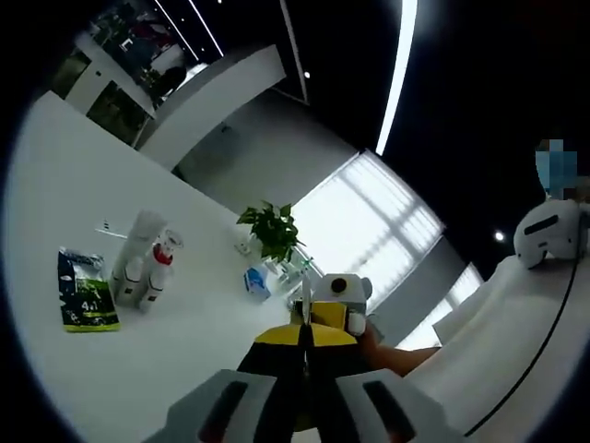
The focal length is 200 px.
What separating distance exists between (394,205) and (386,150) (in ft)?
2.852

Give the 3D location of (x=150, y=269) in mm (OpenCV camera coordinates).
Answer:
(-258, 58, 250)

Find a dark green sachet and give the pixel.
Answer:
(86, 293)

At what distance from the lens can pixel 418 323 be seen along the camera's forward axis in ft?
7.157

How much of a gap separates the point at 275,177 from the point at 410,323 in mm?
2825

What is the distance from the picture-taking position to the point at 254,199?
2.678 meters

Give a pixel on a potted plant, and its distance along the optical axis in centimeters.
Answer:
(270, 231), 103.0 centimeters

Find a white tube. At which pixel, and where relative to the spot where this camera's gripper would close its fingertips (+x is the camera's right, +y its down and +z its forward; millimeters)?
(140, 242), offset (-250, -39, 99)

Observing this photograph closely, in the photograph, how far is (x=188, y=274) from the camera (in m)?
0.492

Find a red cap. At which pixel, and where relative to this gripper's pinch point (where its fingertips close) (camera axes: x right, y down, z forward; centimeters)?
(161, 256), offset (-24.0, -1.4, 14.2)

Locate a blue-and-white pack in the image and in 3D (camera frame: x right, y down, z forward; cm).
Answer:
(255, 281), at (-20.1, 19.9, 78.5)

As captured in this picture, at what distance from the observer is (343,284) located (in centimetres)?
26.1

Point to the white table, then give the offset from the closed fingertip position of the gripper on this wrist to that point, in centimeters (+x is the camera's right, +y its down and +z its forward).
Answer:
(184, 369), offset (-21.8, 19.9, 12.1)

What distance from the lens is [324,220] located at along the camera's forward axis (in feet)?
8.424

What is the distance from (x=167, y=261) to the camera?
27.5 cm

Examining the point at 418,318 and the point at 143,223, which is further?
the point at 418,318

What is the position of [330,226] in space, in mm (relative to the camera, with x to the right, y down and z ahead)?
(350, -103, 2543)

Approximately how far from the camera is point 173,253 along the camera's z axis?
0.492 meters

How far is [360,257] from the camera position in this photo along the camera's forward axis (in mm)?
2427

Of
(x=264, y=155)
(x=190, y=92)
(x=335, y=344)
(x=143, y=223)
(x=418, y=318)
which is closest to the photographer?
(x=335, y=344)

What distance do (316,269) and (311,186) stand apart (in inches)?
43.71

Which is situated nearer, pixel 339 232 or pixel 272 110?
pixel 339 232

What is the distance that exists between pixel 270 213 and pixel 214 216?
0.349 metres
